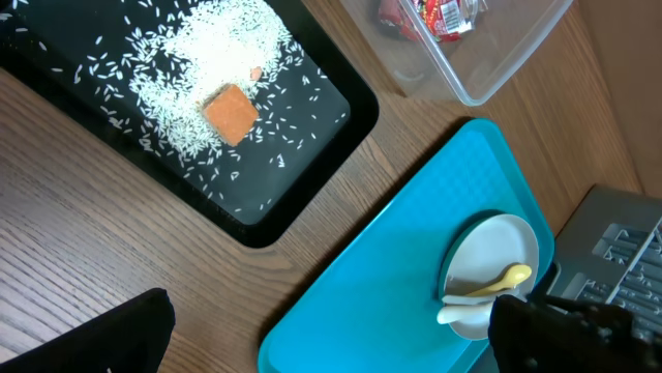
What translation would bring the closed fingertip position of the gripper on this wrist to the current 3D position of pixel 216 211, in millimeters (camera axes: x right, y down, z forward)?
(-108, -11, 221)

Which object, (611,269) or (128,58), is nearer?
(128,58)

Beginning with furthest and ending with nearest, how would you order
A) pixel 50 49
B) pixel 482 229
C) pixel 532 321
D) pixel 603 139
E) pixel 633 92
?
pixel 603 139 > pixel 633 92 > pixel 482 229 > pixel 50 49 > pixel 532 321

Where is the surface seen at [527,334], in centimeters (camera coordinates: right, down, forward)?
(4.6, 3.5, 7.8)

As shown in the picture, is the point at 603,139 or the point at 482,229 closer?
the point at 482,229

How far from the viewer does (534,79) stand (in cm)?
46.3

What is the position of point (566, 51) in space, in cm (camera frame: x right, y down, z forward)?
(33.9, -19.6, 48.1)

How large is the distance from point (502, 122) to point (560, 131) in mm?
127

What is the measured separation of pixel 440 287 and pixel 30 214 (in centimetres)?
42.8

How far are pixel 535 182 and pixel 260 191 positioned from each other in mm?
414

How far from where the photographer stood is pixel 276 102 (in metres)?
0.321

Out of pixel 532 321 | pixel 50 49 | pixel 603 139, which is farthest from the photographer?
pixel 603 139

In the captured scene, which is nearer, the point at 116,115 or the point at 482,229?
the point at 116,115

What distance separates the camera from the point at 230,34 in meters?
0.293

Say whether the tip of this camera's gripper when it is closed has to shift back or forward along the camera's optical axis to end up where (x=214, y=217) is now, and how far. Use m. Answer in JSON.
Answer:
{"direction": "forward", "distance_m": 0.218}

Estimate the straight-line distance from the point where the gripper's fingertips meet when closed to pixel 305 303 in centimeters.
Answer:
29.5

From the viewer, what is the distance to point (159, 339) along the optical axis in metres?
0.089

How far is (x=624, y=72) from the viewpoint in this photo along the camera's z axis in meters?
0.502

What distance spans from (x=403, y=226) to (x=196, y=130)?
256 mm

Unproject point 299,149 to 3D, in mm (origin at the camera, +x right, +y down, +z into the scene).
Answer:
(-33, -38, 339)

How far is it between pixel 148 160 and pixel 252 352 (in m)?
0.227

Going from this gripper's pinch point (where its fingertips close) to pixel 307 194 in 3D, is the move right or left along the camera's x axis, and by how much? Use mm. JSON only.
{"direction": "left", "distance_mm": 24}

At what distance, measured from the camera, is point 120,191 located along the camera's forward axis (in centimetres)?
28.3

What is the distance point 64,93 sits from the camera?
0.254m

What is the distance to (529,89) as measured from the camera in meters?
0.463

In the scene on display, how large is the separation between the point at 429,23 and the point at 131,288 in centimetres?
39.6

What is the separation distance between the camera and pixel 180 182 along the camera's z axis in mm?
299
